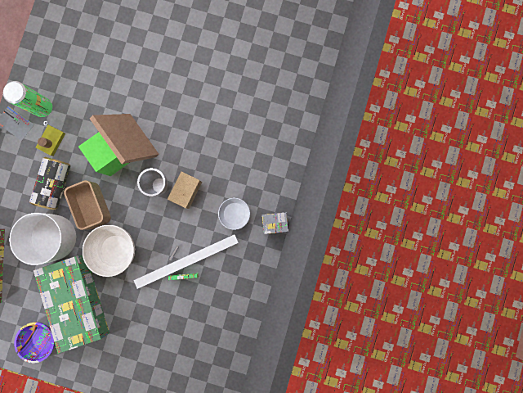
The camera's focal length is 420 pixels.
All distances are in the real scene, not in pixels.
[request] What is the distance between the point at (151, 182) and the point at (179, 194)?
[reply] 9.5 centimeters
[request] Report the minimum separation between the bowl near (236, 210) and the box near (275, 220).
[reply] 3.1 centimeters
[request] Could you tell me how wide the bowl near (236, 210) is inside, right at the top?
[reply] 7.7 centimeters
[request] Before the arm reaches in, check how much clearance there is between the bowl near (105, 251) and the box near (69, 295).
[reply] 1.5 centimeters
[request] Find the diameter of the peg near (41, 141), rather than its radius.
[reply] 2.3 centimeters
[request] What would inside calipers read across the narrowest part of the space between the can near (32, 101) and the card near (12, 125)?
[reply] 2.3 centimeters
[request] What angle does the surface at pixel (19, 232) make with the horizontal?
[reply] 89°
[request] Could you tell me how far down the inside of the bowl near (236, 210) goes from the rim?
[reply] 2.1 centimeters
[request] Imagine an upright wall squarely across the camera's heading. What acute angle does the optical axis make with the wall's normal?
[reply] 86°
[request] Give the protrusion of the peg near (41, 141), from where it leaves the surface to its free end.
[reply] 3.0 centimeters
